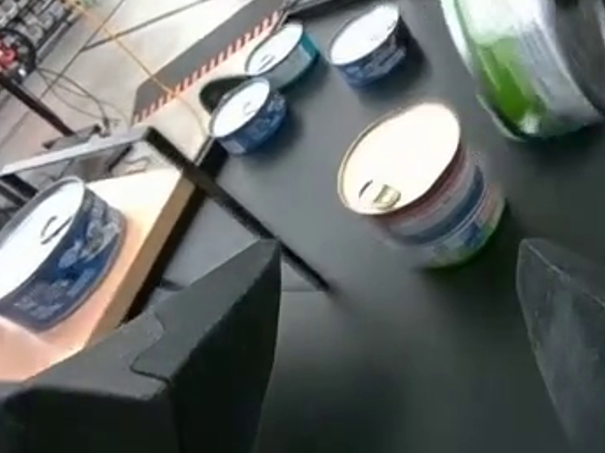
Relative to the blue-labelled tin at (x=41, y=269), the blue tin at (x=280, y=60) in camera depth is farther.
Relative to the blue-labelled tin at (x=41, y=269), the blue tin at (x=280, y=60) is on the right in the image.
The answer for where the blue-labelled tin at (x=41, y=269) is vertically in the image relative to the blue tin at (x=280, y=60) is down.
